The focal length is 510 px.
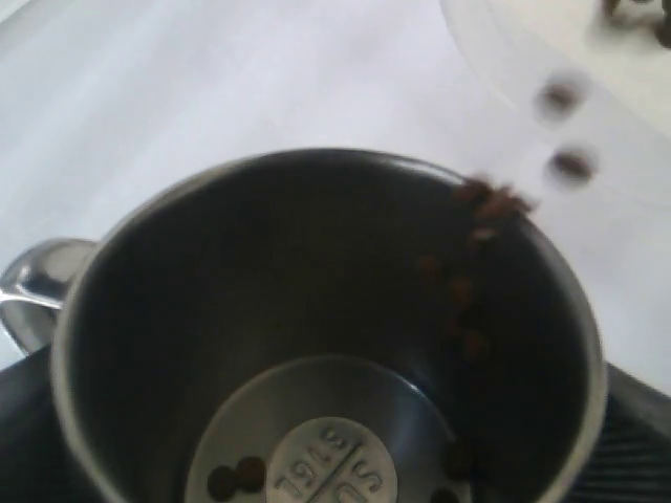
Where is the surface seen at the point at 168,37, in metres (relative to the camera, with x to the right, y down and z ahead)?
(-0.159, -0.183, 0.500)

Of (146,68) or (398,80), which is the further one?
(146,68)

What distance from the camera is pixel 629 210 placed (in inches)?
15.62

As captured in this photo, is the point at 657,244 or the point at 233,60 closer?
the point at 657,244

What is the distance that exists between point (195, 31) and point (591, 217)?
0.388m

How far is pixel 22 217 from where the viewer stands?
467mm

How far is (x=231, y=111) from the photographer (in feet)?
1.546

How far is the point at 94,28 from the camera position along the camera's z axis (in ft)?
1.687

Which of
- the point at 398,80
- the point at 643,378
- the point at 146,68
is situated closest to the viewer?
the point at 643,378

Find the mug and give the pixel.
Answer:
(316,293)

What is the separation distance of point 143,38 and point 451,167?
32.0cm

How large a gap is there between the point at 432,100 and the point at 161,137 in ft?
0.804

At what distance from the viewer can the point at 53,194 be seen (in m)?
0.469

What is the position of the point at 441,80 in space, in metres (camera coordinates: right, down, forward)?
(0.094, -0.128, 0.448)

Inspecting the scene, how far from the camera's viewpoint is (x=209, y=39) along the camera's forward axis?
0.493 meters

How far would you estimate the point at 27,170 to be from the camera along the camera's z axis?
1.571ft

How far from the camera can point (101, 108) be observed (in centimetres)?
48.8

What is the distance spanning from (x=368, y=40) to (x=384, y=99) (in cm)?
6.0
